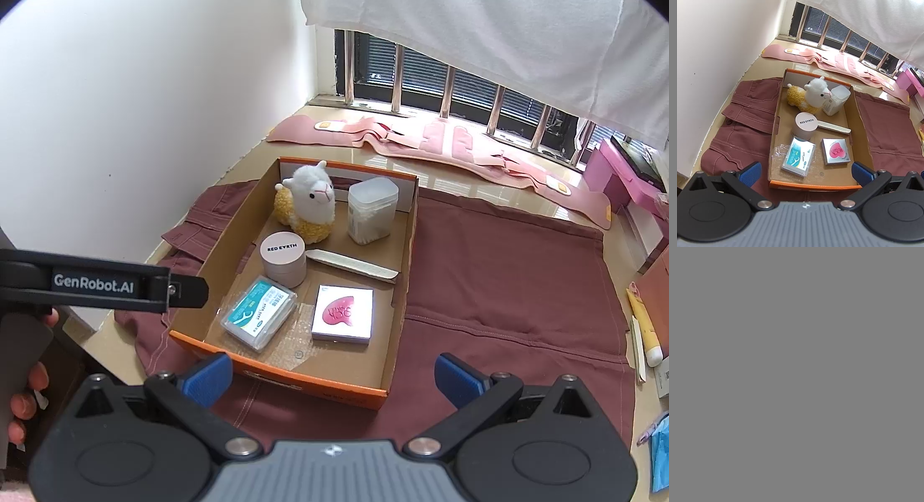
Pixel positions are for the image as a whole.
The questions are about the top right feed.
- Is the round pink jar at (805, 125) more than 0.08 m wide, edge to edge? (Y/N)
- N
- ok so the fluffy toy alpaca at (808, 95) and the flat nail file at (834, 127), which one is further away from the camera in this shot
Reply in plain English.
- Measured from the camera, the farther of the fluffy toy alpaca at (808, 95) and the flat nail file at (834, 127) is the flat nail file.
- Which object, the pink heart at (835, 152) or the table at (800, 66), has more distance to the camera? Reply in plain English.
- Looking at the pink heart at (835, 152) and the table at (800, 66), the one further back is the table.
